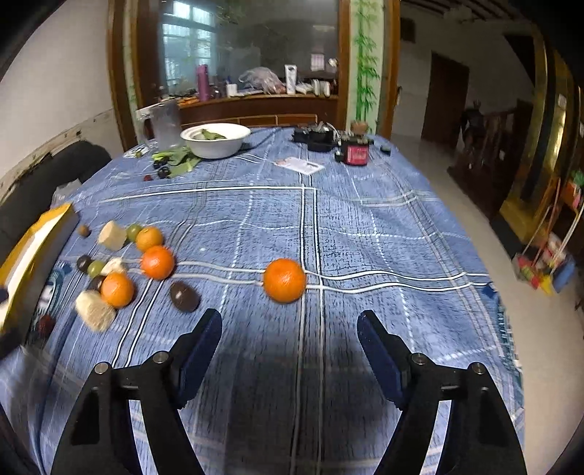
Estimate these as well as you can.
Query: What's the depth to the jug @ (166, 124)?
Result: 43.8 centimeters
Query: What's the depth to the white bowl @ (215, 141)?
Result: 37.9 centimeters
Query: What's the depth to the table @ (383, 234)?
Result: 24.4 centimeters
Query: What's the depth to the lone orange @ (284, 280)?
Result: 16.9 centimeters
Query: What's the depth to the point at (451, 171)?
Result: 243.0 centimeters
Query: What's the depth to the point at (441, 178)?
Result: 224.5 centimeters
